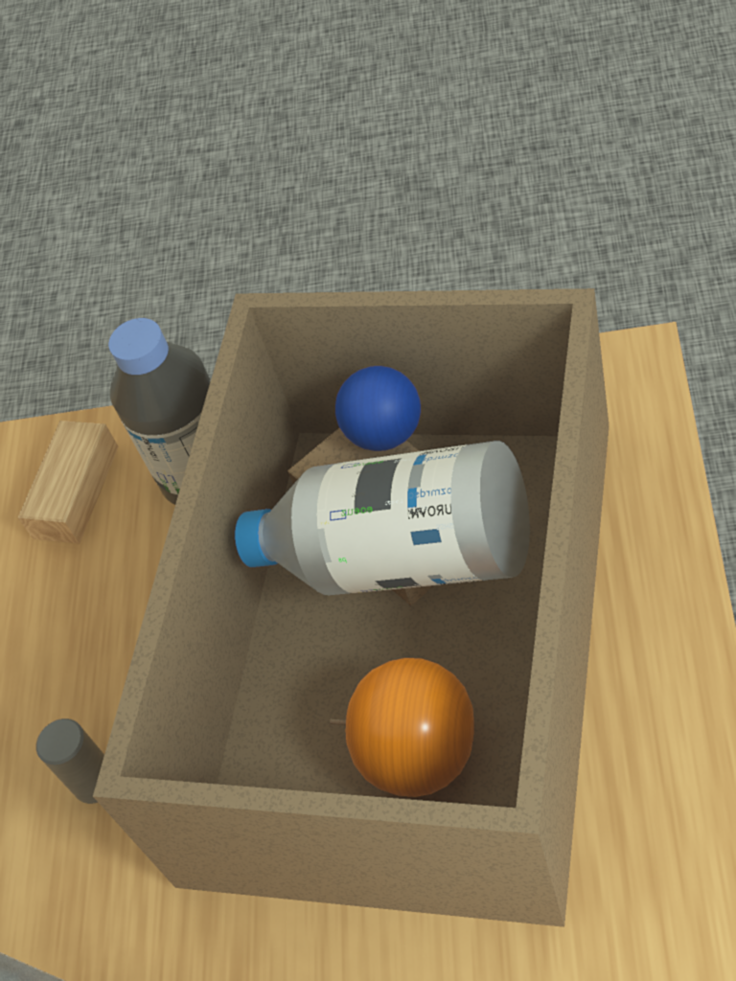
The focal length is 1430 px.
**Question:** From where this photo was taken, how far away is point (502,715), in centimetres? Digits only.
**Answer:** 74.9

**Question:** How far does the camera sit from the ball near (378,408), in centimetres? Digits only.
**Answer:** 76.7

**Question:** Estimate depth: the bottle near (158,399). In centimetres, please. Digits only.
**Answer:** 79.6

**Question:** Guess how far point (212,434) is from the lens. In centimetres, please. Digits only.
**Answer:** 74.5

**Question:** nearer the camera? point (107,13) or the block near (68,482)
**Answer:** block near (68,482)

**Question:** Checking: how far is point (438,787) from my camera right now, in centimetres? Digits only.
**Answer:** 70.3

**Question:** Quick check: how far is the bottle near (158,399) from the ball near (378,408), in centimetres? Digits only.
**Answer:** 12.6

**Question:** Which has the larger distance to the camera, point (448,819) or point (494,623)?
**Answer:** point (494,623)

